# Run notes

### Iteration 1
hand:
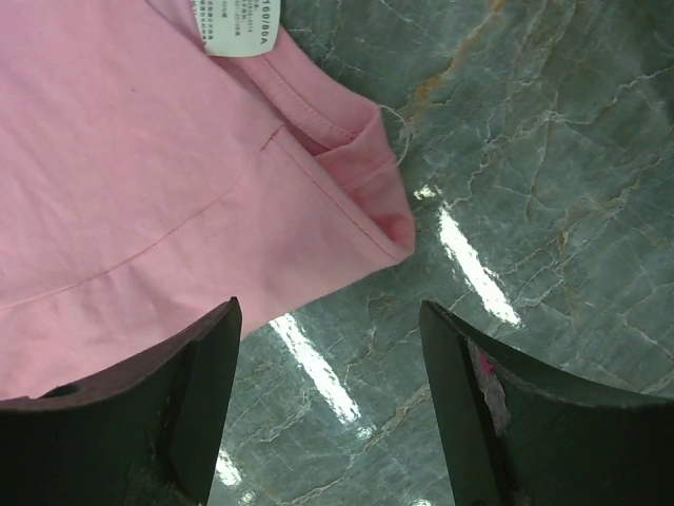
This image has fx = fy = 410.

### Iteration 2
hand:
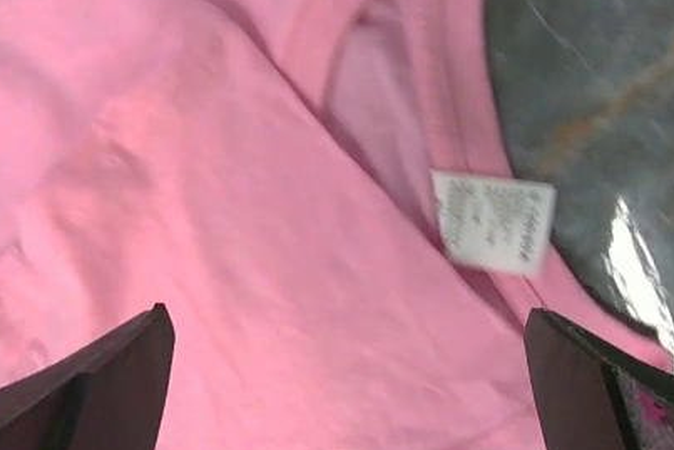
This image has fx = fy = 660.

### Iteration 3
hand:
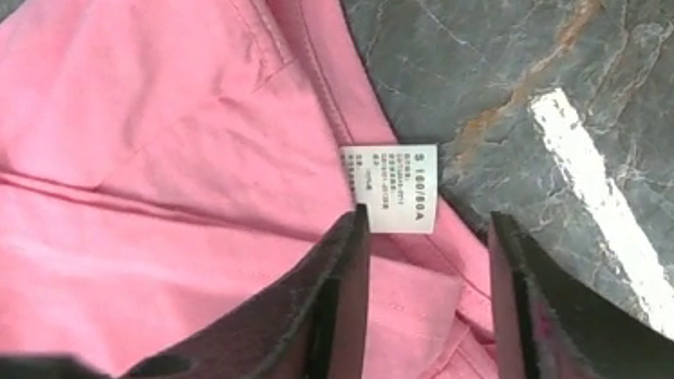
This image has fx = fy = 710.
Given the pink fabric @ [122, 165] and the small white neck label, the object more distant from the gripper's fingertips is the pink fabric.
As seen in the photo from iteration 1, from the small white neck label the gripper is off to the right.
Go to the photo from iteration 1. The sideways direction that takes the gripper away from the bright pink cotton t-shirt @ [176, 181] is right.
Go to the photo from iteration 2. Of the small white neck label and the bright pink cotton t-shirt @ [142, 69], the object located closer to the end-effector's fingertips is the small white neck label.
